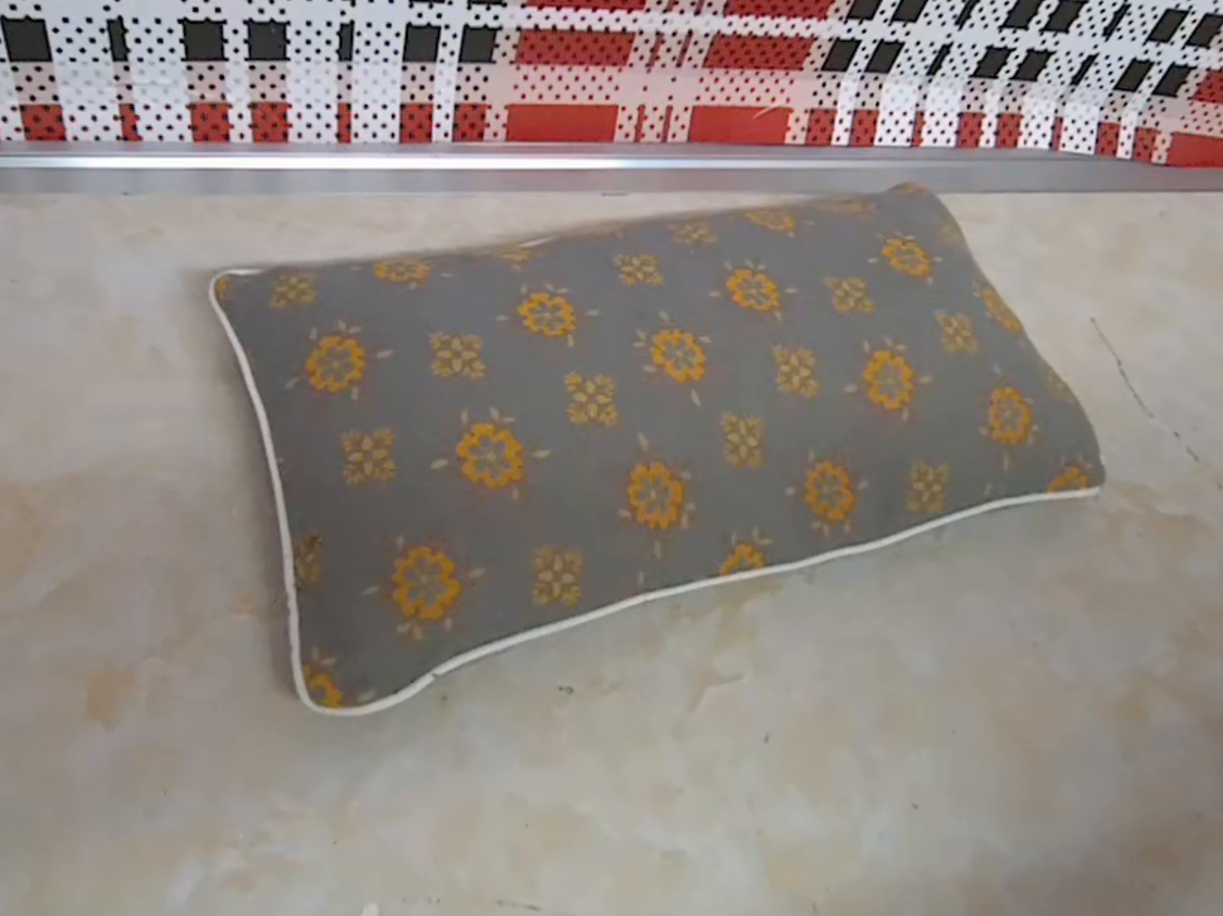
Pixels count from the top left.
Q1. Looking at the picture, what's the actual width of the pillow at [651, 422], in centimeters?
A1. 15.2 cm.

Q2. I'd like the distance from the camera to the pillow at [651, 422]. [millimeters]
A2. 377 mm.

